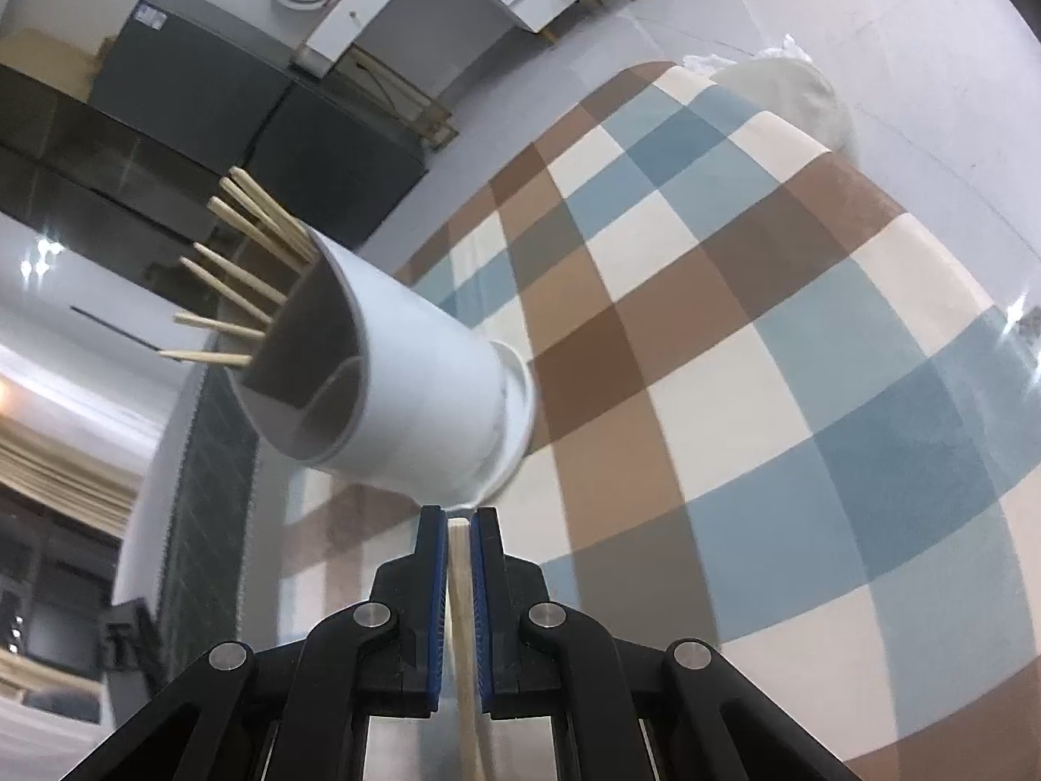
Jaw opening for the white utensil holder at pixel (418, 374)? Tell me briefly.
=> roughly 101 mm
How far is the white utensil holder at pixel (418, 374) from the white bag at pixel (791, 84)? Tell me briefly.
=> Best guess: 573 mm.
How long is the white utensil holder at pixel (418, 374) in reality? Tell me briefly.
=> Roughly 156 mm.
